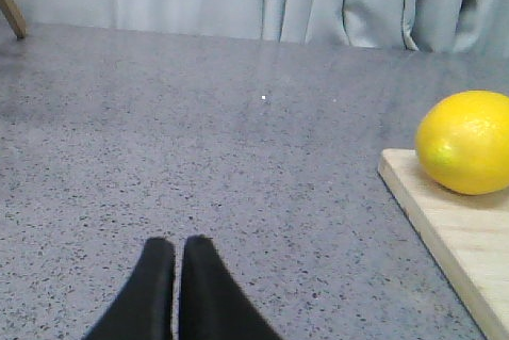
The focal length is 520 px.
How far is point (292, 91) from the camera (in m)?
0.546
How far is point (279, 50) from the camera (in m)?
0.669
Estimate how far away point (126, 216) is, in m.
0.335
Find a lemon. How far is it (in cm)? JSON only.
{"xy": [469, 135], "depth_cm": 31.9}
